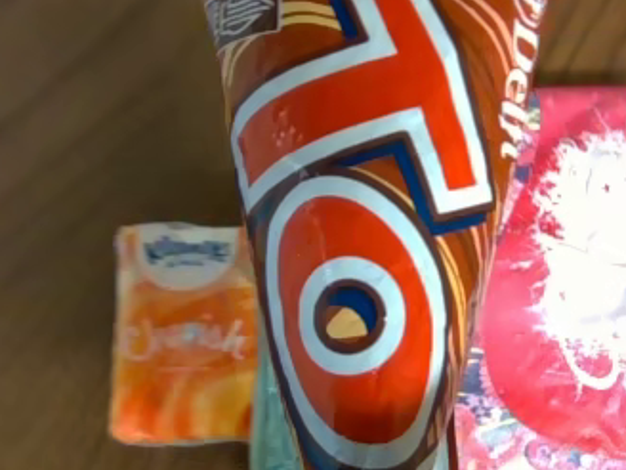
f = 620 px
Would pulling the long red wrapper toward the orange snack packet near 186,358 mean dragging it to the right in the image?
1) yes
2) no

2) no

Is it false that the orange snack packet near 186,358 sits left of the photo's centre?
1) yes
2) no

2) no

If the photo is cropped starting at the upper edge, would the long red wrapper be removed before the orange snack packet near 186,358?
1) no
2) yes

2) yes

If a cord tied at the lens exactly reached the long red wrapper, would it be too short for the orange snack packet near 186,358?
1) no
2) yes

2) yes

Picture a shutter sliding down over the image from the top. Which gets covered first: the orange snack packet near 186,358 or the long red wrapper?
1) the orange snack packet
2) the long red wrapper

2) the long red wrapper

